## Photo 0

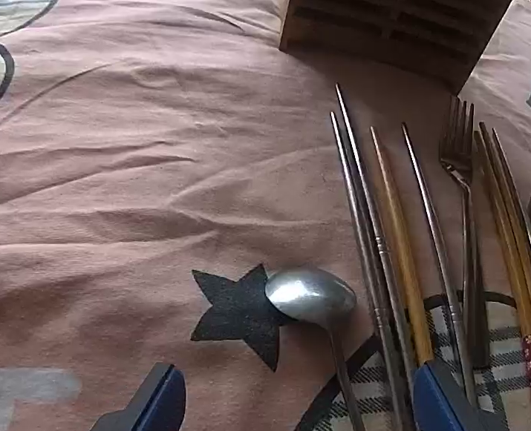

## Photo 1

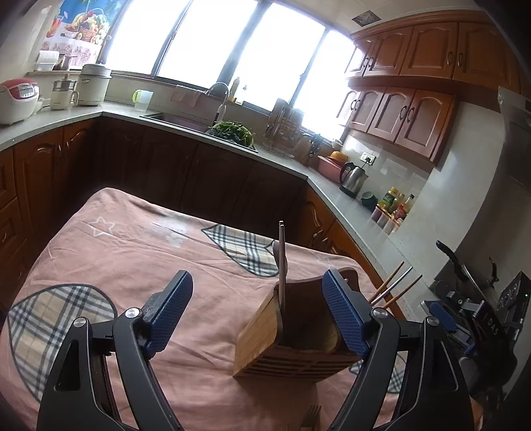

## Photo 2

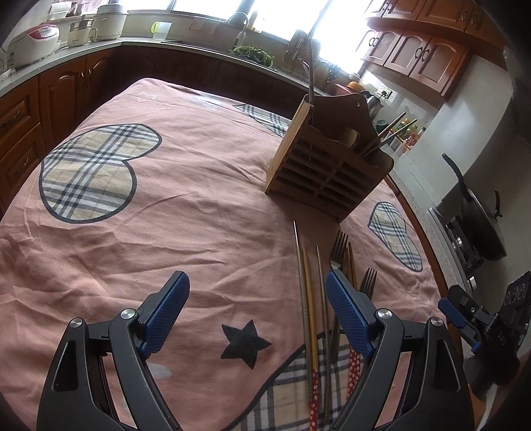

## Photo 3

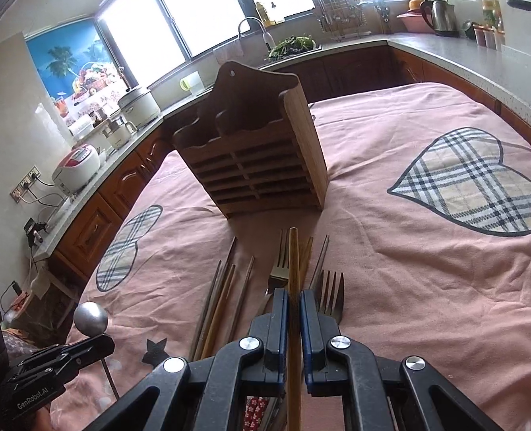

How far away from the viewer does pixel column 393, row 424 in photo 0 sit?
15 centimeters.

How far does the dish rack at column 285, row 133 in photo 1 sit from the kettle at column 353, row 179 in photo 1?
62 centimeters.

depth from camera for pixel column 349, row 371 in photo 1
26 centimeters.

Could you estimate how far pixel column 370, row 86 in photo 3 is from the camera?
108 centimeters.

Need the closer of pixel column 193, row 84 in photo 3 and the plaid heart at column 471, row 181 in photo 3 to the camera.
The plaid heart at column 471, row 181 in photo 3.

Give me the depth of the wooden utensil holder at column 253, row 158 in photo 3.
25 centimeters.

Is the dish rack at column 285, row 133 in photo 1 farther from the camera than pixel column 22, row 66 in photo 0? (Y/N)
Y.

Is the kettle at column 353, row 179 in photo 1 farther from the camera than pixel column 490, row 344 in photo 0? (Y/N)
Y.

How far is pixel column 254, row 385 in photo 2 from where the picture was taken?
13 centimeters.

